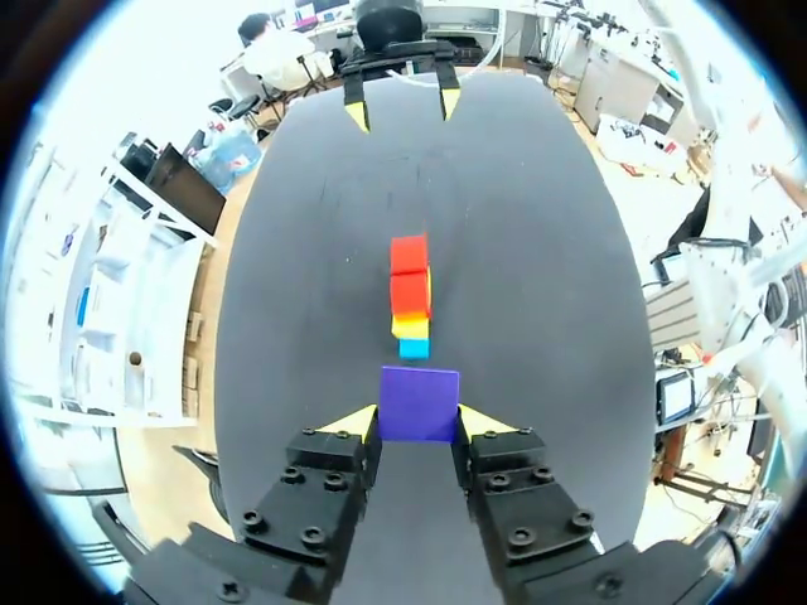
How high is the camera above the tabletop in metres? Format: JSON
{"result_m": 0.315}
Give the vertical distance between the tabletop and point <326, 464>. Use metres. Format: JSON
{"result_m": 0.237}
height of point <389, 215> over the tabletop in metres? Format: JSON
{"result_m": 0.000}
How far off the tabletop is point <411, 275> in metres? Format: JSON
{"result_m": 0.118}
